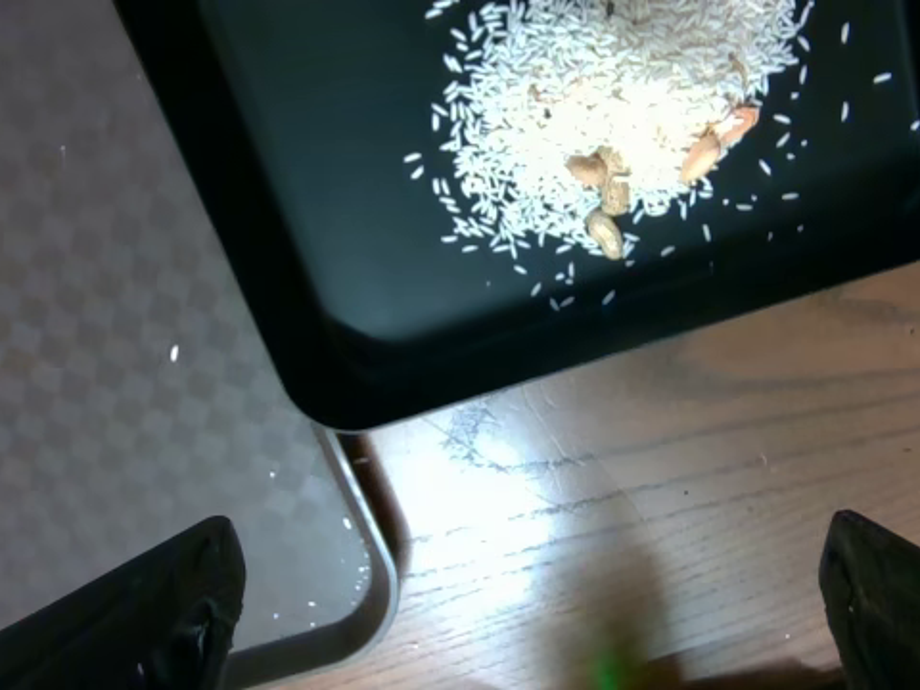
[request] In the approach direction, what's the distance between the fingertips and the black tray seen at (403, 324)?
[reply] 16.7 cm
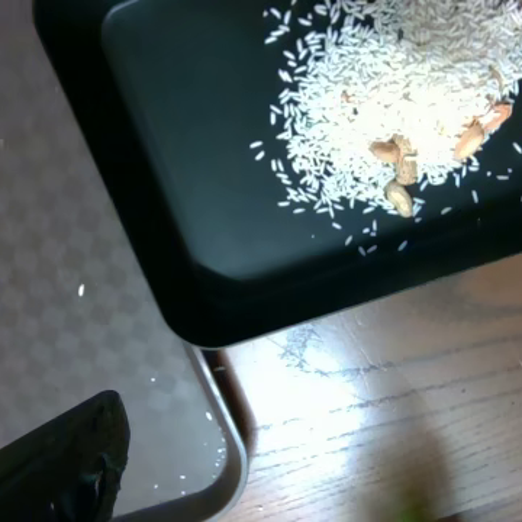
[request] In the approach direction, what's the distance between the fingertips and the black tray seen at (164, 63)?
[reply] 18.7 cm
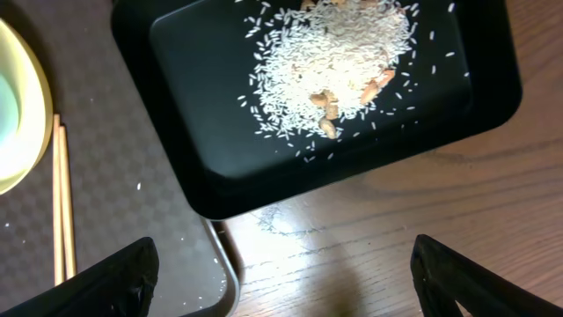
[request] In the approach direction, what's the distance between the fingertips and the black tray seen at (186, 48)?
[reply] 19.0 cm
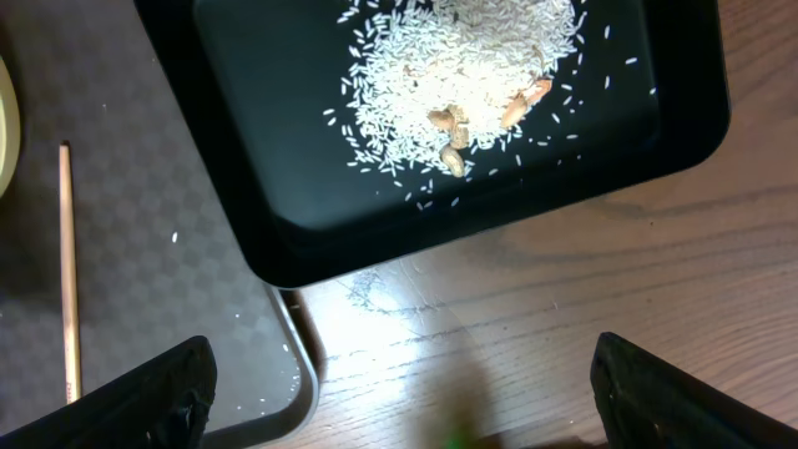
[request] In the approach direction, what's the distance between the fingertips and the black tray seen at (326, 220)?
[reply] 16.7 cm
